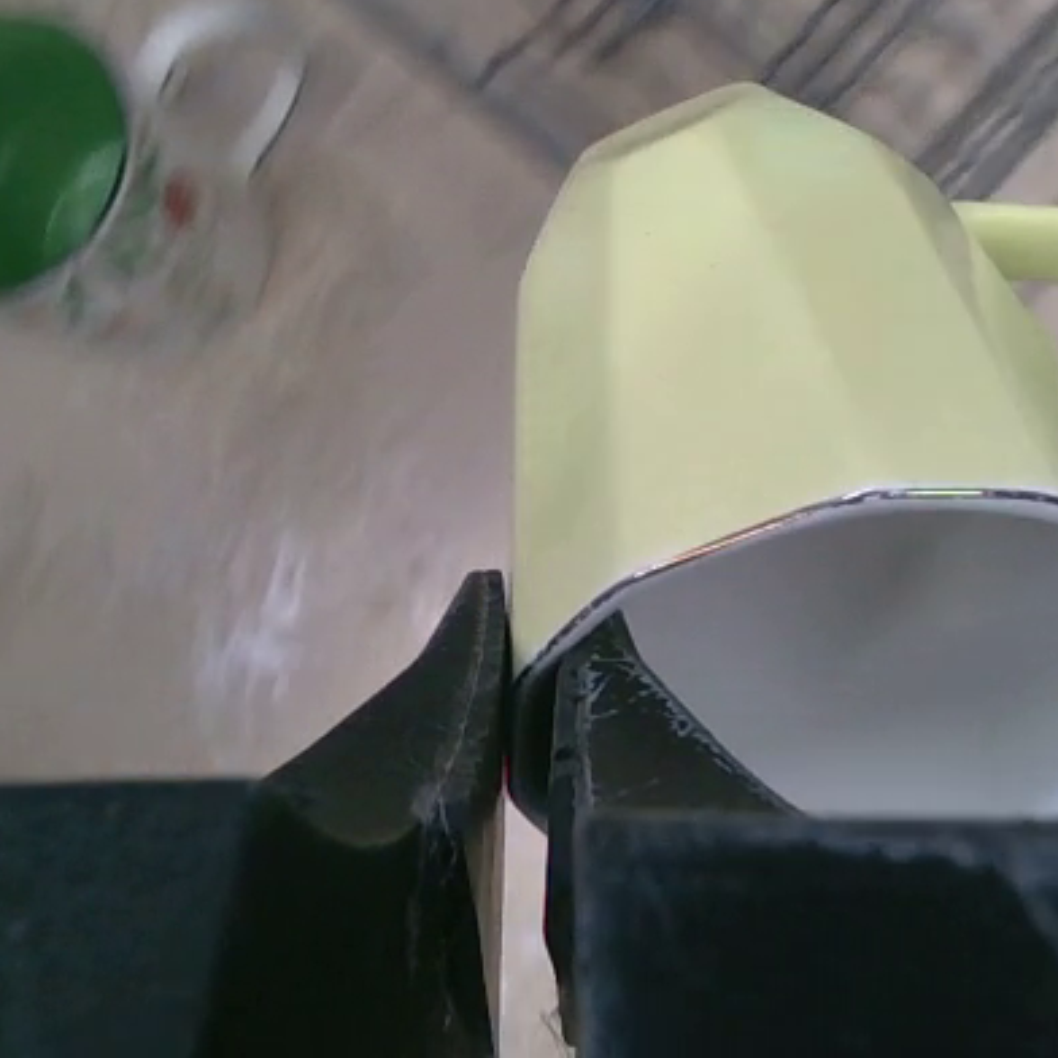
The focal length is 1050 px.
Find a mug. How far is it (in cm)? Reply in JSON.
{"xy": [31, 179], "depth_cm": 42.0}
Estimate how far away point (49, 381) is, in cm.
44.4
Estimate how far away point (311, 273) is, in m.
0.438
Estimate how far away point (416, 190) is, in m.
0.439
